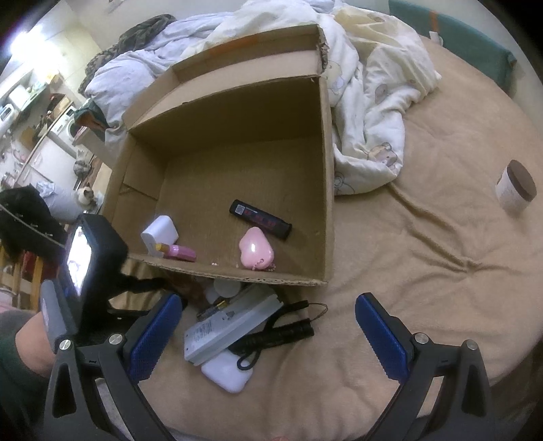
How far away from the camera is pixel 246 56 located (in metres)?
0.257

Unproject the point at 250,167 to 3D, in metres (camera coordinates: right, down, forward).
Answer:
(-0.027, -0.092, 0.271)

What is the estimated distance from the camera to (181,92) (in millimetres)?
239

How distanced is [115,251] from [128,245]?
0.567 feet

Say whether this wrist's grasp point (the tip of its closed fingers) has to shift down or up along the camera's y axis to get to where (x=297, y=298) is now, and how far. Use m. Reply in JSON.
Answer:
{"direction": "down", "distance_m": 0.029}

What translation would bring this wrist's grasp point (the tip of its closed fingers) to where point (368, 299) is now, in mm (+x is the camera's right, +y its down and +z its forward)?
(49, -4, -34)

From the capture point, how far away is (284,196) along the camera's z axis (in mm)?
246

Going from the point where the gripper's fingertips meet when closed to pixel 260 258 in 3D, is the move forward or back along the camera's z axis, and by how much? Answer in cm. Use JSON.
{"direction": "forward", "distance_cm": 8.4}

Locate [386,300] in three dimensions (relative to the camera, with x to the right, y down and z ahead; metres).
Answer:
(0.120, 0.067, 0.183)

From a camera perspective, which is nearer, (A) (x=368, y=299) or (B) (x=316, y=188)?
(A) (x=368, y=299)

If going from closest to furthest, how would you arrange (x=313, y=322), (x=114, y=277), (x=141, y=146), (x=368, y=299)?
1. (x=368, y=299)
2. (x=114, y=277)
3. (x=313, y=322)
4. (x=141, y=146)

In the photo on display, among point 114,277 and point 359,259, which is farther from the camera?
point 359,259

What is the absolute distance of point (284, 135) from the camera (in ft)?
0.820

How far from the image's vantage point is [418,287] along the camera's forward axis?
17.7 centimetres

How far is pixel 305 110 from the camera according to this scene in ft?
0.645

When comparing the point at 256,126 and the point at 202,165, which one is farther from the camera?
the point at 202,165

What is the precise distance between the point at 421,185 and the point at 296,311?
221 millimetres

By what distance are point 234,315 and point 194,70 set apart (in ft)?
1.376

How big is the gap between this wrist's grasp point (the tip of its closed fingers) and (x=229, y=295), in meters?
0.083

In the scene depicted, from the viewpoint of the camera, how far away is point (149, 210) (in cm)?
29.8

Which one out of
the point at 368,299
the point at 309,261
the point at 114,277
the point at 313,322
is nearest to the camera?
the point at 368,299

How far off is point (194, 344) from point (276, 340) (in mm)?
85

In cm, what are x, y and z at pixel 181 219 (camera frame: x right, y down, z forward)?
(-12.9, -2.4, 28.7)

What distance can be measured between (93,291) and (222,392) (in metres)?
0.173

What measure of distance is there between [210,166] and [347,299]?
0.841 feet

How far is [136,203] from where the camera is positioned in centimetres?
27.2

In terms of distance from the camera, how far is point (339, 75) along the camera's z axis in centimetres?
22.6
